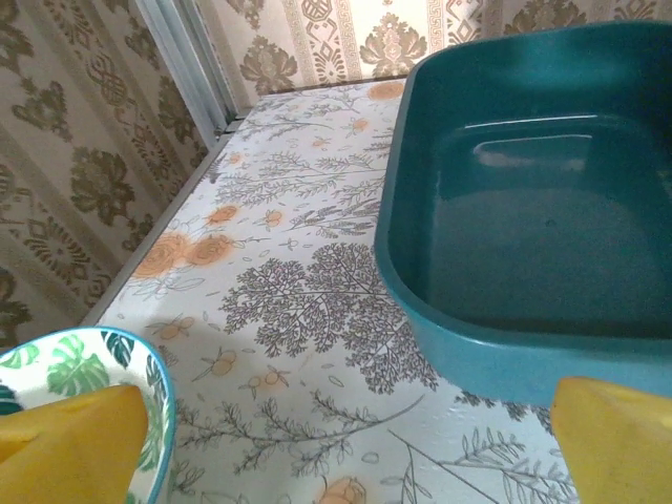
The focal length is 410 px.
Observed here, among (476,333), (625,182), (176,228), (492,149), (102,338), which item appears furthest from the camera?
(176,228)

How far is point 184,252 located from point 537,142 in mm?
263

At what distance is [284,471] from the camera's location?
6.71 inches

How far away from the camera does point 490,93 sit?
295mm

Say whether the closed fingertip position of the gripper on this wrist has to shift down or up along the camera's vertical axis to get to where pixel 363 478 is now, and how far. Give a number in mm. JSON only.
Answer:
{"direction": "down", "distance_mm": 56}

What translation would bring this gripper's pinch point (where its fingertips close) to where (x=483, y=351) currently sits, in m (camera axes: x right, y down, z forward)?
(0.043, -0.004, 0.033)

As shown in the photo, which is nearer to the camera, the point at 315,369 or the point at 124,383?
the point at 124,383

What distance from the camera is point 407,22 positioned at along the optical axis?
39.6cm

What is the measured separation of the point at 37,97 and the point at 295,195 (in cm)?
20.6

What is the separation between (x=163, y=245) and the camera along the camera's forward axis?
30.4 centimetres

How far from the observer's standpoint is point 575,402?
0.278ft

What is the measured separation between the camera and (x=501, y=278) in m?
0.21

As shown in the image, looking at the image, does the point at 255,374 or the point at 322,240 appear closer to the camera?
the point at 255,374

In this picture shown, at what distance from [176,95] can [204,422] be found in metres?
0.38

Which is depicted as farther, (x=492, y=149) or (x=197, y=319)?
(x=492, y=149)

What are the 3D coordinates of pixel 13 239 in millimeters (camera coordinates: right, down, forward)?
(-230, -9, 285)

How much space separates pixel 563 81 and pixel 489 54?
2.14 inches

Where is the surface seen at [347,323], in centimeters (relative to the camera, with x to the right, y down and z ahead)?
(0.4, 3.8, 21.7)

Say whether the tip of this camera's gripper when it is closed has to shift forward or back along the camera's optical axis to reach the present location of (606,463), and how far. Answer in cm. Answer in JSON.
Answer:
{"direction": "back", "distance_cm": 1.8}

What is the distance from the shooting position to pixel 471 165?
0.28m

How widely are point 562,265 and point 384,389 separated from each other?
112 millimetres

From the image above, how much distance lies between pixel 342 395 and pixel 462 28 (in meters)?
0.36

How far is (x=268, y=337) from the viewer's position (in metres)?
0.22

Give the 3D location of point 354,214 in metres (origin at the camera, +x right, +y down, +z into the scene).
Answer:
(0.010, -0.026, 0.280)

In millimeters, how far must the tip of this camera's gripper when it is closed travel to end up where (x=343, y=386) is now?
103

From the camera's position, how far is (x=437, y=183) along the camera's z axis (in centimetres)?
27.8

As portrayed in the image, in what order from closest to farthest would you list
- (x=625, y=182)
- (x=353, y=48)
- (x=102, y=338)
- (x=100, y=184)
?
(x=102, y=338) < (x=625, y=182) < (x=100, y=184) < (x=353, y=48)
